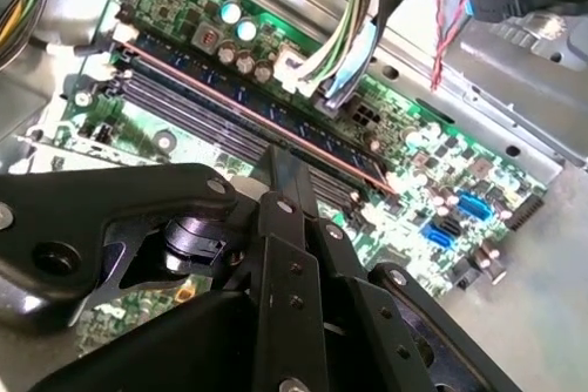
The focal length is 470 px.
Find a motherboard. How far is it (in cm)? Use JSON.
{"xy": [423, 211], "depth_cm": 25.9}
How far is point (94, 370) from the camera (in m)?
0.061
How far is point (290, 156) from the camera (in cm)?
16.2
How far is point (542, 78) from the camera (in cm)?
15.9
